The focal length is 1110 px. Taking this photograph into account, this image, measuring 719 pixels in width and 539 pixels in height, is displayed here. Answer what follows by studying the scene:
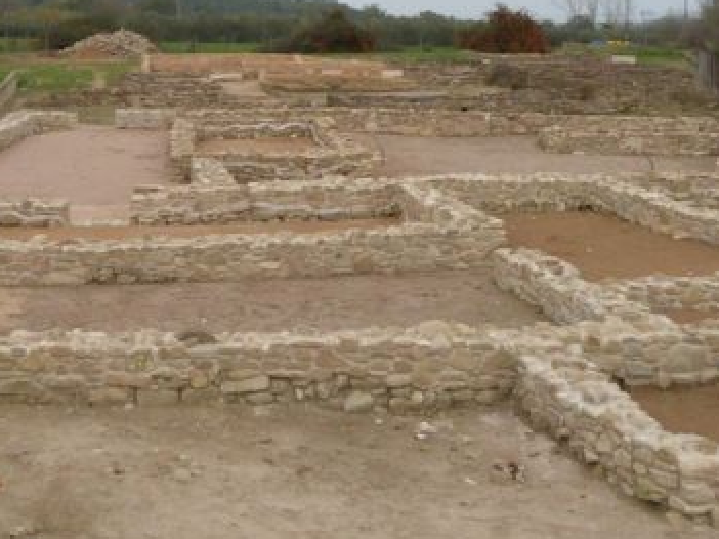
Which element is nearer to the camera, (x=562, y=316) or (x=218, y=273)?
(x=562, y=316)

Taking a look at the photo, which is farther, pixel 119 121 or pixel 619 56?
pixel 619 56

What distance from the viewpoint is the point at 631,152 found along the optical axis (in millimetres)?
25072

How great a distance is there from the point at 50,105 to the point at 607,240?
22965mm

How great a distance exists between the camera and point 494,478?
775 centimetres

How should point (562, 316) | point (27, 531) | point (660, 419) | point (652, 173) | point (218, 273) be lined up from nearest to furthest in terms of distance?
point (27, 531)
point (660, 419)
point (562, 316)
point (218, 273)
point (652, 173)

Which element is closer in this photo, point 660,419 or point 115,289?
point 660,419

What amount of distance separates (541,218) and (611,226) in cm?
115

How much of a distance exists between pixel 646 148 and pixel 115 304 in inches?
653

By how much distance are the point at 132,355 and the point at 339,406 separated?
1.67 m

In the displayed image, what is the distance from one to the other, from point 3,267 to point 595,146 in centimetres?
1641

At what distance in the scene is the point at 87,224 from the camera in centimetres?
1503

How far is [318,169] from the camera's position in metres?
19.6

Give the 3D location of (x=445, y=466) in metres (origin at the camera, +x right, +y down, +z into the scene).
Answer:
(0.62, 1.42, 7.95)

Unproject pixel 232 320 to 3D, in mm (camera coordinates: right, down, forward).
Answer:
(-1262, 510, 11078)

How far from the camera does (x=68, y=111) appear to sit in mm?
30924

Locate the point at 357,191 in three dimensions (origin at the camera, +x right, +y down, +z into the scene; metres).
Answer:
(-0.03, -1.13, 16.14)

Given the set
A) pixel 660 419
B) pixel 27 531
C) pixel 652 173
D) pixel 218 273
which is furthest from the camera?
pixel 652 173

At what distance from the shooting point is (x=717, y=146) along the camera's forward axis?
25.3 m

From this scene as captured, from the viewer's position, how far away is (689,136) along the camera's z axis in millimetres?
25487

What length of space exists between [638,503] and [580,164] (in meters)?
16.5

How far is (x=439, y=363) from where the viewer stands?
29.2 feet

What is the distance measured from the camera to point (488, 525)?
699 cm
